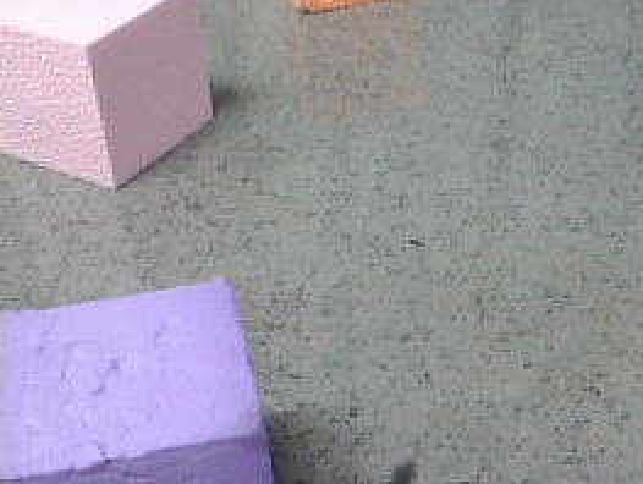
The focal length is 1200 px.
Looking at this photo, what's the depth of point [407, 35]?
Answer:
55.5cm
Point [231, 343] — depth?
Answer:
28.6cm
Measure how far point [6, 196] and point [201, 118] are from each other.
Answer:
8.4cm
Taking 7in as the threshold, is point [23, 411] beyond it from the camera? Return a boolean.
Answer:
true
